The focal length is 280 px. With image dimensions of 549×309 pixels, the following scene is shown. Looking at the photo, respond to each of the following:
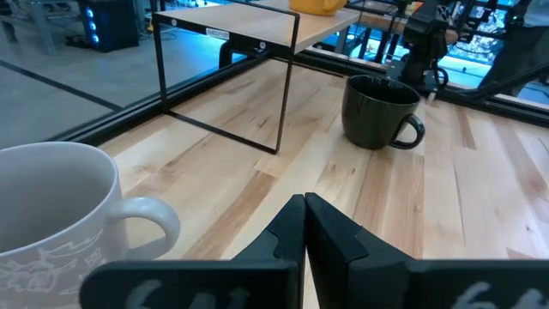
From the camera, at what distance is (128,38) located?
3.22 metres

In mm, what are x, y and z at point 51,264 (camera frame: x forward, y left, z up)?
(153, 125, -60)

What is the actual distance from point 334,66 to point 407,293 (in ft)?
2.48

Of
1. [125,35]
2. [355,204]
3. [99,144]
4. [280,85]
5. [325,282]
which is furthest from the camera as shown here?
[125,35]

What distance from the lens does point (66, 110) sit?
201.9 centimetres

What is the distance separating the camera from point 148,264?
0.04 m

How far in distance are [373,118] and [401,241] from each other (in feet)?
0.57

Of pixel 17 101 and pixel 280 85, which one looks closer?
pixel 280 85

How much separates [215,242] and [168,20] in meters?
0.28

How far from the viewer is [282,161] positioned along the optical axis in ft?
1.25

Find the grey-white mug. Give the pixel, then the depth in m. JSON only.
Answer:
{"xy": [51, 214], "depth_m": 0.227}

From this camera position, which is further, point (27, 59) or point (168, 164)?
point (27, 59)

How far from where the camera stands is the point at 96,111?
206.1cm

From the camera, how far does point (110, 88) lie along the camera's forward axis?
7.859ft

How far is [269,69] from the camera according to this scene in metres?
0.69

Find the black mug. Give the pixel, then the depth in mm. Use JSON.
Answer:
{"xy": [377, 112], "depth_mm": 384}

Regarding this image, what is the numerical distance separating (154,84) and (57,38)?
5.567 ft

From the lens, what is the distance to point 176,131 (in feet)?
1.34

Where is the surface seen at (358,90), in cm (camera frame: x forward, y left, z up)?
(45.7, -13.5, 11.0)
